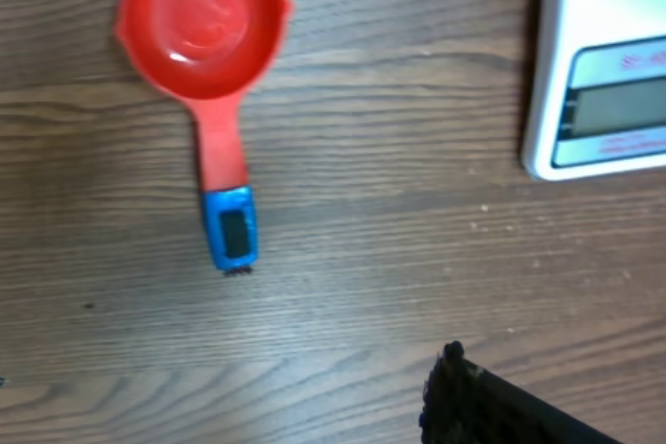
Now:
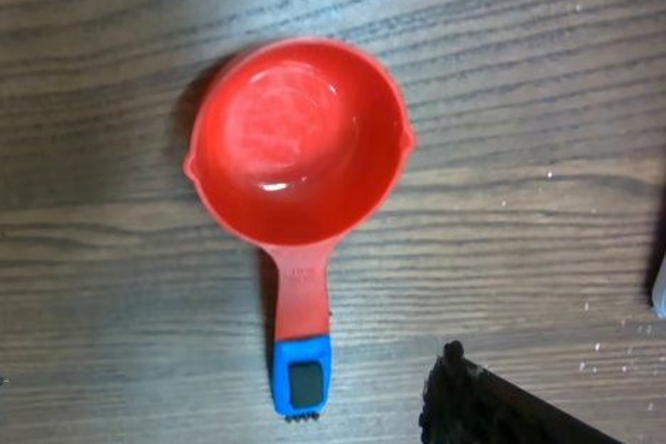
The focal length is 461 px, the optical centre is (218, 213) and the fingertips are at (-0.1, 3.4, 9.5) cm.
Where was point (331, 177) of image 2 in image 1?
[236, 43]
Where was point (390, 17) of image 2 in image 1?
out of view
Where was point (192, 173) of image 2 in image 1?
[123, 36]
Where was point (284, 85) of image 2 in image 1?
out of view
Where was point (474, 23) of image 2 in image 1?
out of view
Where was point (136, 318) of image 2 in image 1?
[97, 186]
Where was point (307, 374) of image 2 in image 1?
[234, 223]
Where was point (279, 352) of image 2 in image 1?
[210, 202]
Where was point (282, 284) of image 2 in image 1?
[203, 137]
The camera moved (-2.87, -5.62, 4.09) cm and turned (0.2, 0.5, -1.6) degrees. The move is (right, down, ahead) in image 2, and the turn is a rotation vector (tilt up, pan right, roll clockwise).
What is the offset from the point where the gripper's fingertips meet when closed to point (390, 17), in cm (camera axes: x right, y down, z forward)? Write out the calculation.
Same point in image 1: out of view, so can't triangulate
Estimated depth: about 15.2 cm
Right of the camera = (x - centre x) * depth / focal length = (390 - 218) * 15.2 / 461 = 5.7 cm
Down from the camera = (y - centre y) * depth / focal length = (17 - 213) * 15.2 / 461 = -6.5 cm
From the fingertips = (right, down, depth) - fingertips = (5.7, -6.5, 15.2) - (-0.1, 3.4, 9.5) = (5.8, -9.9, 5.7) cm
Between the fingers? no
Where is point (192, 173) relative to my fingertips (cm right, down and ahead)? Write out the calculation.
Same point in image 1: (123, 36)
Lens distortion: small
Corrected for the turn = (123, 36) rotated by (-0.2, -0.5, 1.6) degrees = (124, 35)
Shift in y = 35 - 173 = -138 px
Pixels from centre = 35 - 213 = -178 px
Depth = (focal length * move down - pixels from centre * move ahead) / shift = (461 * (-5.62) - (-178) * 4.09) / (-138) = (-2590.82 - (-728.02)) / (-138) = -1862.8 / (-138) = 13.5 cm
Right of the camera = (x - centre x) * depth / focal length = (192 - 218) * 13.5 / 461 = -0.8 cm
Down from the camera = (y - centre y) * depth / focal length = (173 - 213) * 13.5 / 461 = -1.2 cm
From the fingertips = (right, down, depth) - fingertips = (-0.8, -1.2, 13.5) - (-0.1, 3.4, 9.5) = (-0.7, -4.6, 4.0) cm
Between the fingers? no
